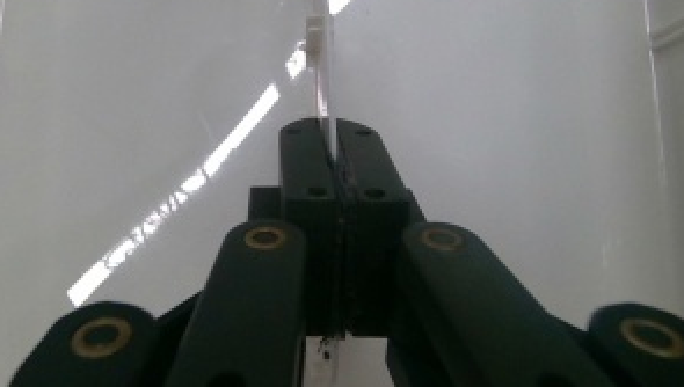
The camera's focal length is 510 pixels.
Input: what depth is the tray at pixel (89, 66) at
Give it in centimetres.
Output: The depth is 17.4 centimetres.
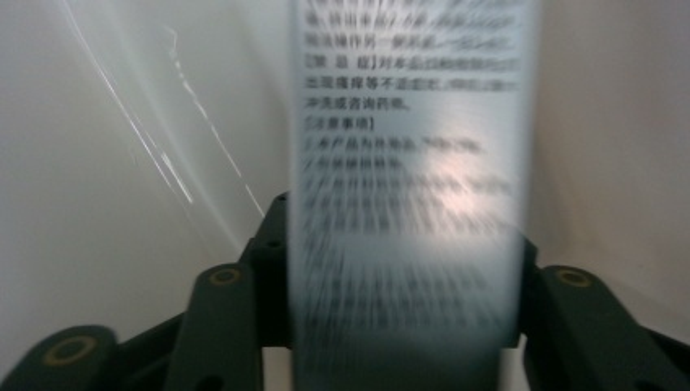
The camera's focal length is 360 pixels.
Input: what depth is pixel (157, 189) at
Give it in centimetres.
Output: The depth is 15.7 centimetres.
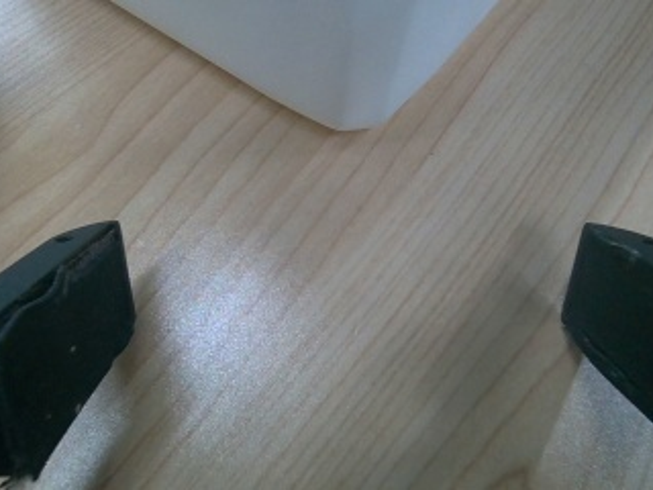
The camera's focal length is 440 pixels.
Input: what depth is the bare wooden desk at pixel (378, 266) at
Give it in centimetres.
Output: The depth is 10.6 centimetres.
